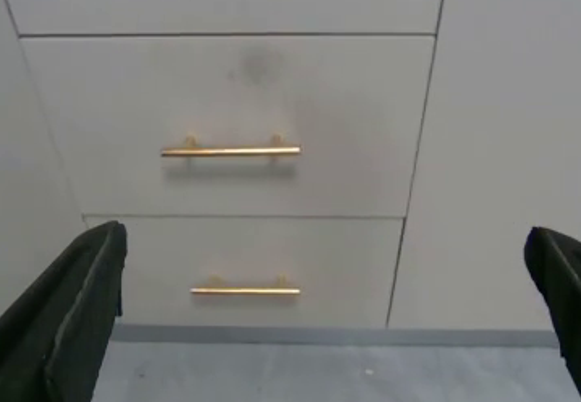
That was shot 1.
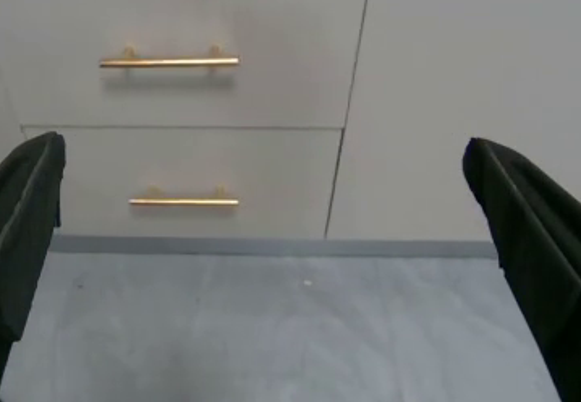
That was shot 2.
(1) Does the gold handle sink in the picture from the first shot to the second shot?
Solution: No.
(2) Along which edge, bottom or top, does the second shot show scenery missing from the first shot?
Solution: Bottom.
